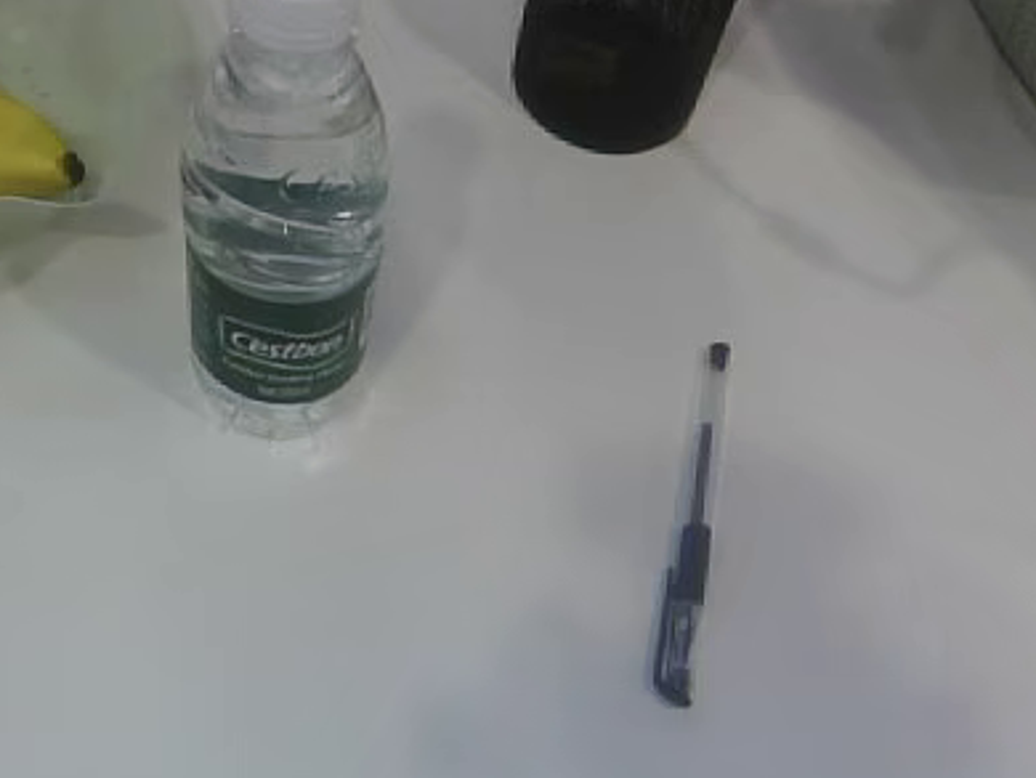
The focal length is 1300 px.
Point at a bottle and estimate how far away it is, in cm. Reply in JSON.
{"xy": [285, 160], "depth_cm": 35.0}
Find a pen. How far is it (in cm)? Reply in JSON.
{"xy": [686, 580], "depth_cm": 44.3}
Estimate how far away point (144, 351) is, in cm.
46.2
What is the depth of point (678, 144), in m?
0.550
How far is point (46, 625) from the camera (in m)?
0.409
